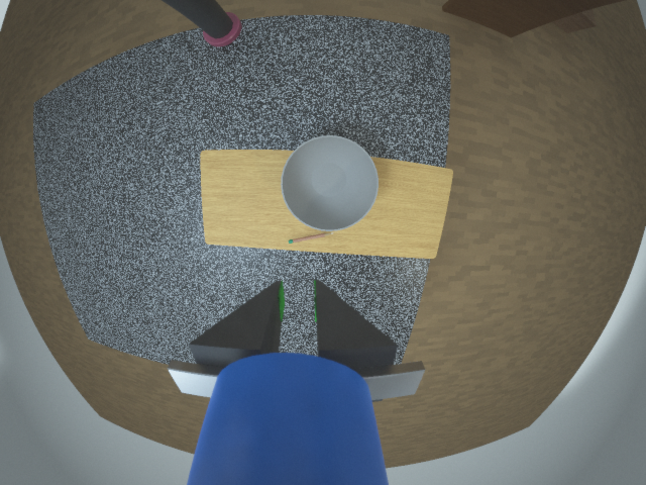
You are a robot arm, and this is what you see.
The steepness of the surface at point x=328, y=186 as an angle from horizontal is 0°.
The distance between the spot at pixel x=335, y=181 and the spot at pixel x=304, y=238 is 152 millimetres.
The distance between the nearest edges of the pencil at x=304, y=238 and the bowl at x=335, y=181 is 51 millimetres.
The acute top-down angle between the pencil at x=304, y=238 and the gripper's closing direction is 12°.
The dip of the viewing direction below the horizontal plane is 68°.
